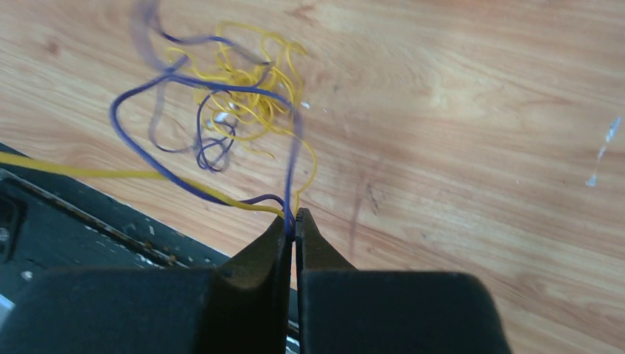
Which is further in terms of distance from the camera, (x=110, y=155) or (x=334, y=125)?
(x=110, y=155)

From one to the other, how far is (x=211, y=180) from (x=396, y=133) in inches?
6.06

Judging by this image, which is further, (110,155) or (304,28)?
(110,155)

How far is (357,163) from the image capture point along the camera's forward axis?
0.757 ft

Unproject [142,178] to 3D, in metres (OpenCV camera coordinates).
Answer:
(-0.153, 0.003, 0.288)

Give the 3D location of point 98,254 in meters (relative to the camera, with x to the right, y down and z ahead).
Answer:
(-0.207, 0.078, 0.308)

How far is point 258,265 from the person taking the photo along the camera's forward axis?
0.265 feet

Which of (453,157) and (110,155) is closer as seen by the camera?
(453,157)

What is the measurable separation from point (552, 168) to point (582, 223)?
37 mm

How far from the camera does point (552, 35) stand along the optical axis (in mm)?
193

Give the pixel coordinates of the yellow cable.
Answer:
(66,168)

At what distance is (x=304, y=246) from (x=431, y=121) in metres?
0.16

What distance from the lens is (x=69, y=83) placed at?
311 millimetres

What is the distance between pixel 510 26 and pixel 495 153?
0.08 metres

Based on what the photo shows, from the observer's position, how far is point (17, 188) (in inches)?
13.37

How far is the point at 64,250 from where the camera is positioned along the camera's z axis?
31.9cm

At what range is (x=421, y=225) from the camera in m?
0.22

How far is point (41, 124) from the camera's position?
32.5 cm
